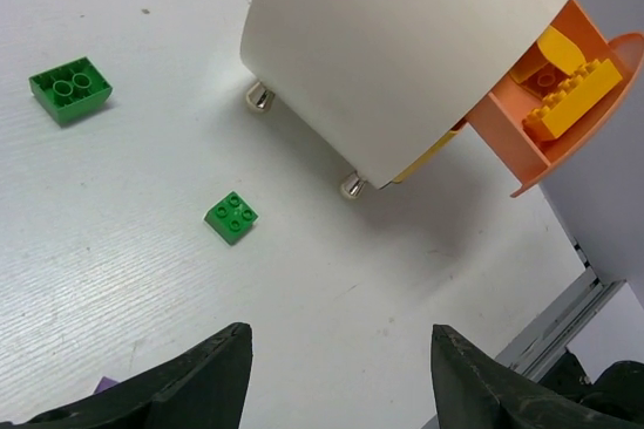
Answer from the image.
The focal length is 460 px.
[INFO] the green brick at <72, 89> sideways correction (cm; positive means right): -22.0
